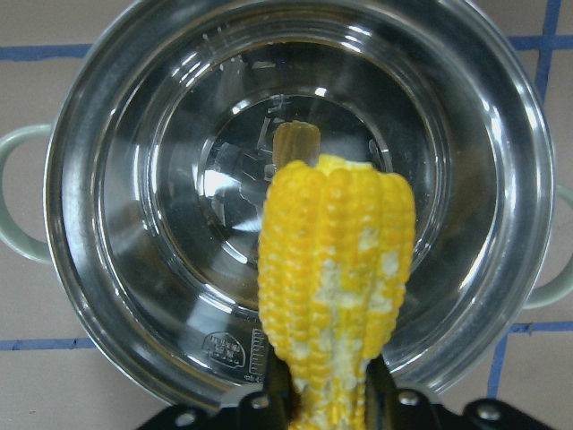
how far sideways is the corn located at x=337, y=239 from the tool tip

right by 0.2cm

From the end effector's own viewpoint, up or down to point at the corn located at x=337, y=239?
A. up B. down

A

